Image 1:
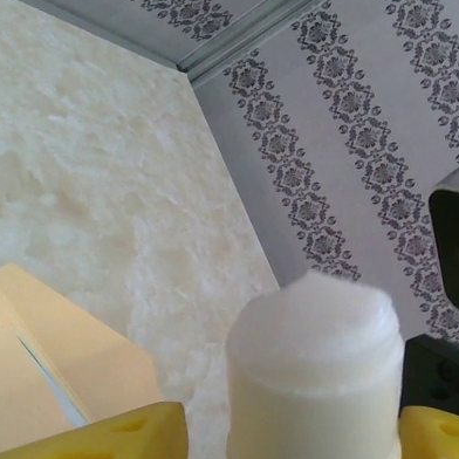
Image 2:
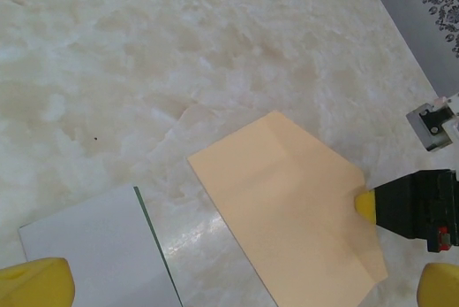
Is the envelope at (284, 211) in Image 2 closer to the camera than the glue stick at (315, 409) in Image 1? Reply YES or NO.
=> NO
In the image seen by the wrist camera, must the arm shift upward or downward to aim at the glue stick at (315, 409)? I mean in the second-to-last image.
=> up
